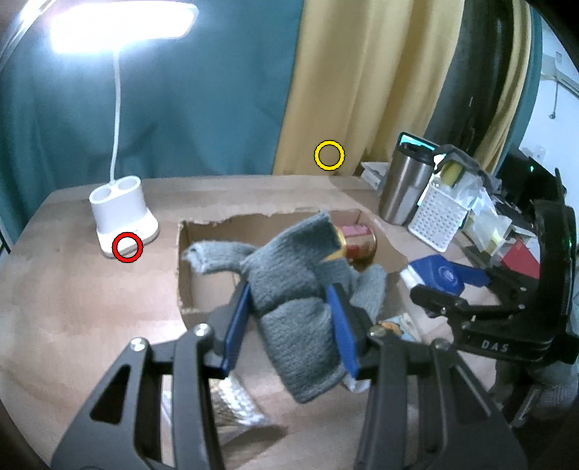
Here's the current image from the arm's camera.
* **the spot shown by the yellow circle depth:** 52 centimetres
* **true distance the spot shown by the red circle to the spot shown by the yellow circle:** 48 centimetres
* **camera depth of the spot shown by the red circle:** 26 centimetres
